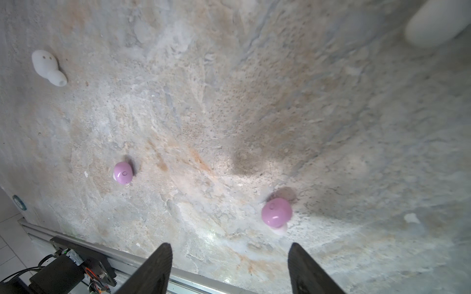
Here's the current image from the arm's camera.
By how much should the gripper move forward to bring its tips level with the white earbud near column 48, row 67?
10 centimetres
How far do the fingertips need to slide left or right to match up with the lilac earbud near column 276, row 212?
right: 3 centimetres
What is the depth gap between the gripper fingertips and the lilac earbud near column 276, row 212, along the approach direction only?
2 centimetres
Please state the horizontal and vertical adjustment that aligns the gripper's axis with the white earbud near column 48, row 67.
left: 16 centimetres; up: 9 centimetres
